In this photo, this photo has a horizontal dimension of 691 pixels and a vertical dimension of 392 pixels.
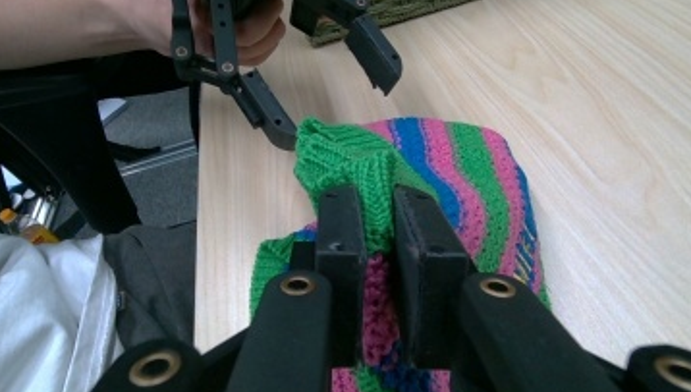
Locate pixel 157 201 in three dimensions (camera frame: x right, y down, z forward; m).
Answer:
(-0.549, 0.017, 1.203)

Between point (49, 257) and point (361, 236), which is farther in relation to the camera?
point (49, 257)

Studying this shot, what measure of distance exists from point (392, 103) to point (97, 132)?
34.3 centimetres

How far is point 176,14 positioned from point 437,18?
244 millimetres

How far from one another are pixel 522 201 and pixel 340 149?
0.10 m

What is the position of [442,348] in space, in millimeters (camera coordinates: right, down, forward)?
(18, 28, 78)

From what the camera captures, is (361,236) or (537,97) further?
(537,97)

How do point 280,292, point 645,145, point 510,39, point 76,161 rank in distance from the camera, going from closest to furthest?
point 280,292, point 645,145, point 510,39, point 76,161

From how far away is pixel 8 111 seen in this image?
0.39 meters

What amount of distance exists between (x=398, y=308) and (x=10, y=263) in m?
0.36

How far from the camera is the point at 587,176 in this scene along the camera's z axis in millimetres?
231

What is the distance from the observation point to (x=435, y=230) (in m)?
0.08

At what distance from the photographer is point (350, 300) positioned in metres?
0.08

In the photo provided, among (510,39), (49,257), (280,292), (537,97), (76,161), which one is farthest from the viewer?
(76,161)

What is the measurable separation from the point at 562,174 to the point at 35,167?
1.47m

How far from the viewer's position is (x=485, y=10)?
0.36 meters

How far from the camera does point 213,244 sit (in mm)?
254

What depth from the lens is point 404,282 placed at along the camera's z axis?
86mm

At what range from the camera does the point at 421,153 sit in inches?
7.50

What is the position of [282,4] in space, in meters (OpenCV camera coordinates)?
(-0.039, -0.119, 0.257)

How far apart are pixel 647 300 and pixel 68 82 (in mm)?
439

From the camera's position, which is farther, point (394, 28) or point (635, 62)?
point (394, 28)

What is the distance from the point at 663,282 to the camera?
0.19 m
